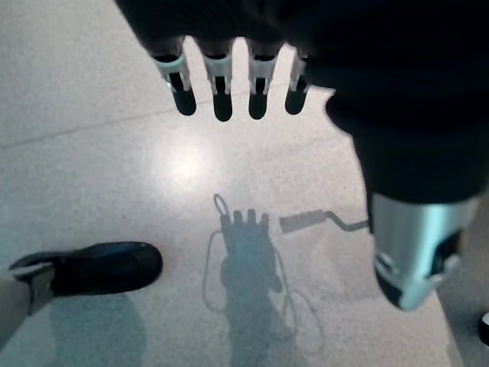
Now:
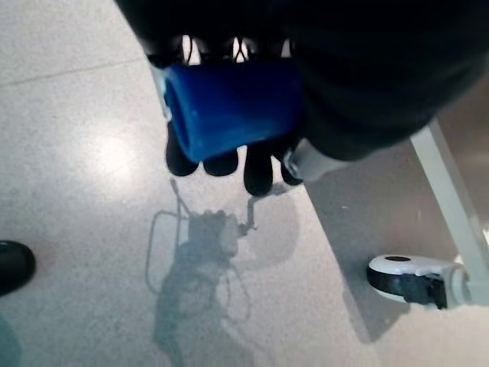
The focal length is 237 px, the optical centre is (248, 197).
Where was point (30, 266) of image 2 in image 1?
[160, 266]
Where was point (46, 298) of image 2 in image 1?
[168, 297]
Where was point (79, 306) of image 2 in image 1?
[192, 309]
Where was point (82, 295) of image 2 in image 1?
[195, 299]
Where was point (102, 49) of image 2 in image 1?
hidden
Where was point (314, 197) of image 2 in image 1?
hidden
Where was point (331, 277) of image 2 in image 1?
[436, 326]
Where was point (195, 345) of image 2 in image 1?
out of view
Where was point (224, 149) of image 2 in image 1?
moved
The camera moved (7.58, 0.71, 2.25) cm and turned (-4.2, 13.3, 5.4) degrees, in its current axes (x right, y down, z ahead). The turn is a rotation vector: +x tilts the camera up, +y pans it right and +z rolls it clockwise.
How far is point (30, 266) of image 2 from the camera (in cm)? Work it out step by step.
Same point in image 1: (160, 266)
Lens distortion: small
Corrected for the turn = (160, 266) rotated by (4.2, -13.3, -5.4) degrees = (100, 266)
Disparity in x = 100 - 30 = 70 px
Pixels from centre = 100 - 248 = -148 px
Depth = (focal length * move right - pixels from centre * move ahead) / disparity = (237 * 7.58 - (-148) * 2.25) / 70 = (1796.46 - (-333)) / 70 = 2129.46 / 70 = 30.4 cm
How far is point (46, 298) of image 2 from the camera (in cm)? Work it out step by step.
Same point in image 1: (168, 297)
Lens distortion: small
Corrected for the turn = (168, 297) rotated by (4.2, -13.3, -5.4) degrees = (114, 297)
Disparity in x = 114 - 46 = 68 px
Pixels from centre = 114 - 248 = -134 px
Depth = (focal length * move right - pixels from centre * move ahead) / disparity = (237 * 7.58 - (-134) * 2.25) / 68 = (1796.46 - (-301.5)) / 68 = 2097.96 / 68 = 30.9 cm
